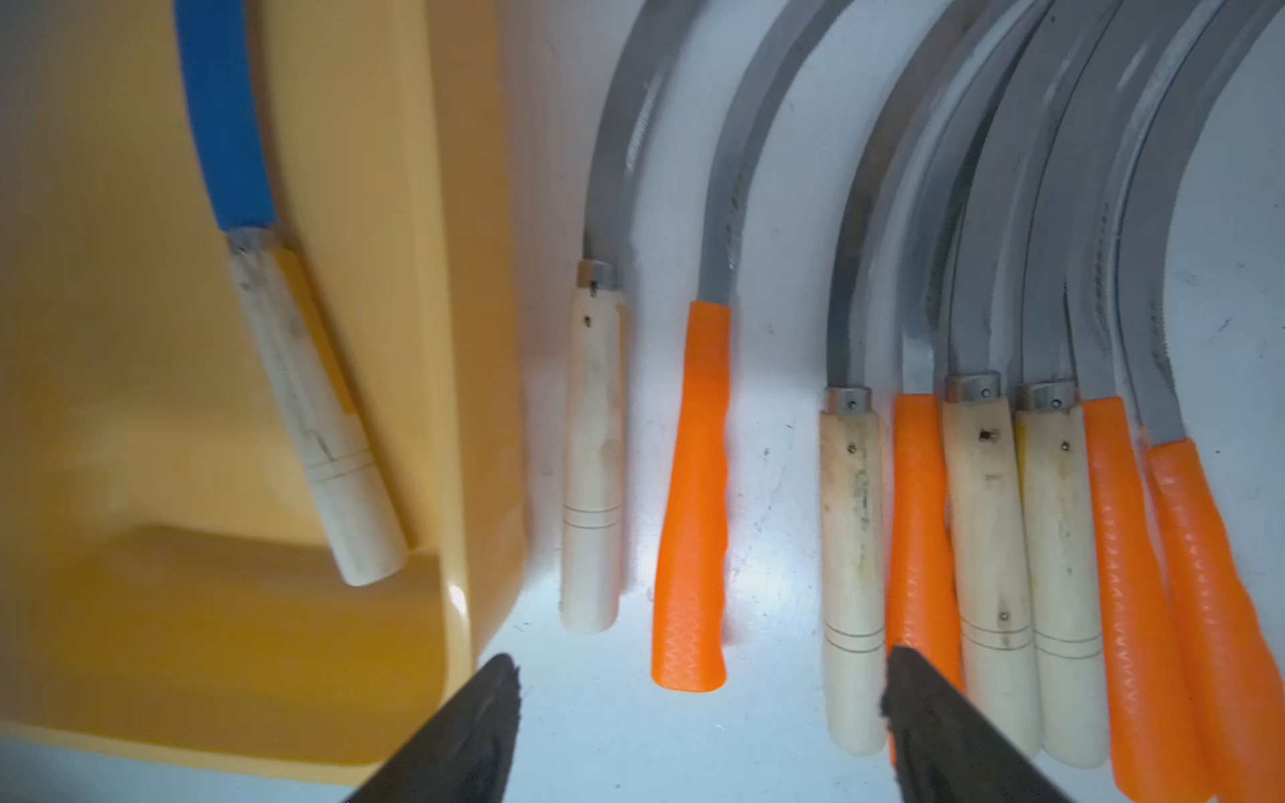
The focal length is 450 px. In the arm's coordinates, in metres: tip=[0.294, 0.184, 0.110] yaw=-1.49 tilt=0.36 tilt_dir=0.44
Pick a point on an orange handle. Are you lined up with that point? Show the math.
Orange handle: at (697, 488)
Where the gripper would land: (694, 526)
Offset right in the picture ≈ 0.000 m
Offset up in the picture ≈ 0.014 m
Picture right, in the arm's axes = (cos(yaw), sin(yaw)) = (cos(-1.49), sin(-1.49)) = (0.081, -0.997)
Picture up, in the arm's axes = (-sin(yaw), cos(yaw)) = (0.997, 0.081)
Move = offset right × picture right + offset up × picture up = 0.000 × (0.081, -0.997) + 0.014 × (0.997, 0.081) = (0.014, 0.001) m
New position = tip + move = (0.294, 0.184) + (0.014, 0.001) = (0.308, 0.185) m
Length of the move = √(0.014² + 0.001²) = 0.014 m
Lined up (within 0.02 m)? 0.014 < 0.02, so yes
